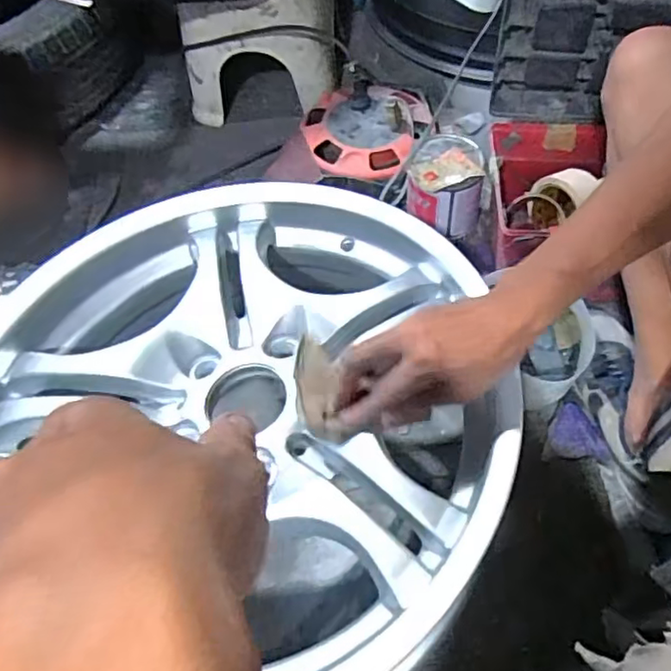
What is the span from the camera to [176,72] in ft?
3.317

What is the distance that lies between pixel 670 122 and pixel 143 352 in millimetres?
471

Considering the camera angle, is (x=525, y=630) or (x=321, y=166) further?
(x=321, y=166)

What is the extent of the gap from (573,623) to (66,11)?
980mm

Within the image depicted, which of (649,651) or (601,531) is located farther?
(601,531)

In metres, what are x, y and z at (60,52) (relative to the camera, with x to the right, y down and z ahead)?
(-0.379, -0.410, 0.885)

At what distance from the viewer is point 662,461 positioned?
1.741ft

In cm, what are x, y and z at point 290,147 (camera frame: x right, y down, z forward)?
(-6.0, -27.7, 86.1)

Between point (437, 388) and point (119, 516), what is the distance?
1.163 ft

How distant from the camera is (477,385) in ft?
1.527

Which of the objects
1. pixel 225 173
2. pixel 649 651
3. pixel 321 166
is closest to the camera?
pixel 649 651

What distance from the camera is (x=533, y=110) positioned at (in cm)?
74.0

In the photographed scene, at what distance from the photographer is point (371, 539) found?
47.5 cm

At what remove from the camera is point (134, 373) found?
0.565 metres

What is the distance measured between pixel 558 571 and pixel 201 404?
1.233ft

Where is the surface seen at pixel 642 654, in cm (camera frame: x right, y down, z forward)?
(19.1, 19.3, 37.4)

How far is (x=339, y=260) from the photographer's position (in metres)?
0.666

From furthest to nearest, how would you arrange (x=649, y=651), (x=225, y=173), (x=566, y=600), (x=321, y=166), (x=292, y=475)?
1. (x=225, y=173)
2. (x=321, y=166)
3. (x=566, y=600)
4. (x=292, y=475)
5. (x=649, y=651)

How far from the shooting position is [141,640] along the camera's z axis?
0.113 meters

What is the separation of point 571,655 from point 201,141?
83.5 cm

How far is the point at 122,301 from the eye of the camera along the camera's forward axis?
2.140 ft

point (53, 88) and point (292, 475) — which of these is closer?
point (292, 475)

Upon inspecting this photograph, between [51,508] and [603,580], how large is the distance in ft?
1.911
